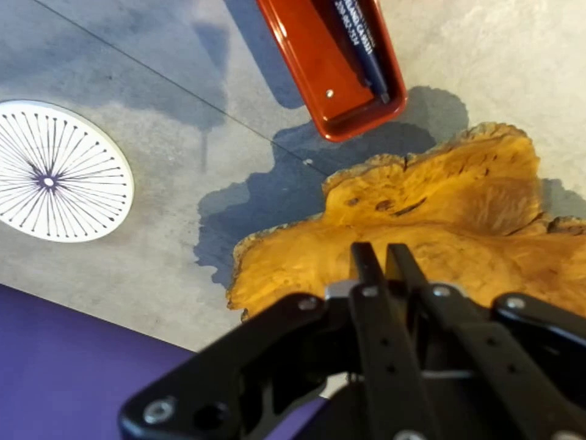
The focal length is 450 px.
camera depth of the spot at (x=55, y=71) (cm) ... 25.5
depth at the spot at (x=265, y=190) (cm) ... 30.9
depth at the spot at (x=561, y=49) (cm) ... 25.8
nearer of the spot at (x=44, y=98) and the spot at (x=431, y=359) ... spot at (x=431, y=359)
distance between the spot at (x=431, y=359) and the spot at (x=44, y=98) (cm) ... 25.5
